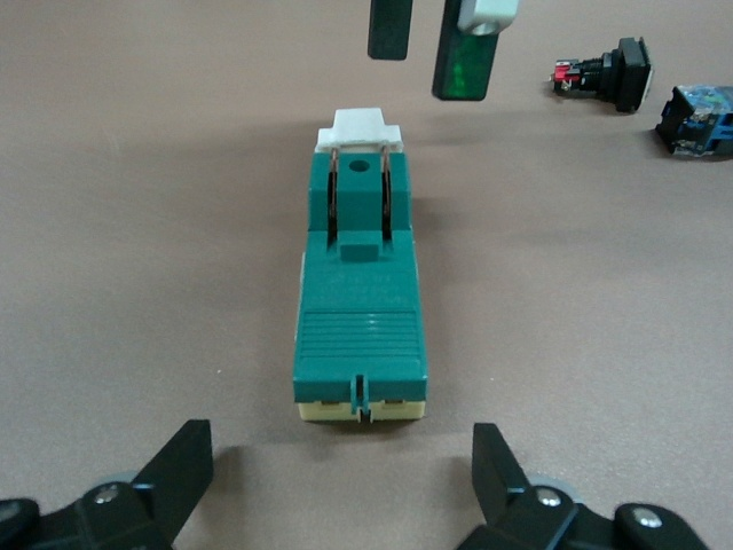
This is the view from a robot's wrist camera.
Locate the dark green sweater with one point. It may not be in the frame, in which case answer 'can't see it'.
can't see it
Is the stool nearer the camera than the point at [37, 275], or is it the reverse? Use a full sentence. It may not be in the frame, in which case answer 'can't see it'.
can't see it
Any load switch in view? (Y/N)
Y.
